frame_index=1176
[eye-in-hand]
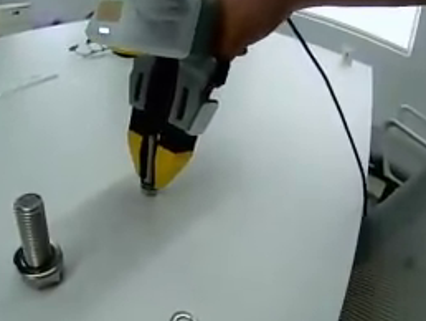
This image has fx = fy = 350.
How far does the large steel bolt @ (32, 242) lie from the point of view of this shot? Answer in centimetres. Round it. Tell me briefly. Somewhere near 19 centimeters.
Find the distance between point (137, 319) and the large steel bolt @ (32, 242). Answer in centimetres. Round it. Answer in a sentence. I get 9 centimeters.
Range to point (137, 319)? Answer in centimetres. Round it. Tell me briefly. Looks like 21 centimeters.
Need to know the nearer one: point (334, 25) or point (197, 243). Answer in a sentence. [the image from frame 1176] Pretty sure it's point (197, 243).
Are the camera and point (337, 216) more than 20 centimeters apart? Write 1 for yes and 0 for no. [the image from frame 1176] 1
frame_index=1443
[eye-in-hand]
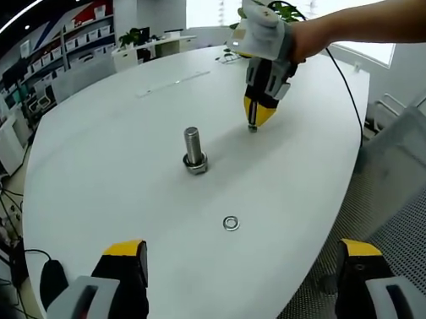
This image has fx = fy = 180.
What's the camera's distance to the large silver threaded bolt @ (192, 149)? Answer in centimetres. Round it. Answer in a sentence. That's 24 centimeters.
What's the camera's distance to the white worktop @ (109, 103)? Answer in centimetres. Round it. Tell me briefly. Looks like 51 centimeters.
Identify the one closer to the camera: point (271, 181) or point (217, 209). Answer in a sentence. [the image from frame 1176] Point (217, 209) is closer to the camera.
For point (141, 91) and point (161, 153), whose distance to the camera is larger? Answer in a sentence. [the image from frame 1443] Point (141, 91) lies farther out.
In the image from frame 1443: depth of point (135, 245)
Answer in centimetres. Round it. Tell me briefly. 9 centimeters.
